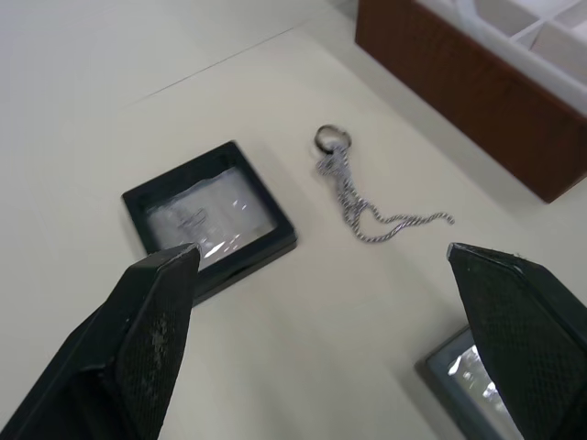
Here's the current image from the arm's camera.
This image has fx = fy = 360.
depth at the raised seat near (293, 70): No raised seat visible.
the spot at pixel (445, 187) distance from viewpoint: 20.4 cm.
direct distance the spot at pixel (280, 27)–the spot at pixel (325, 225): 18.2 cm.
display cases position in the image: (210, 220)
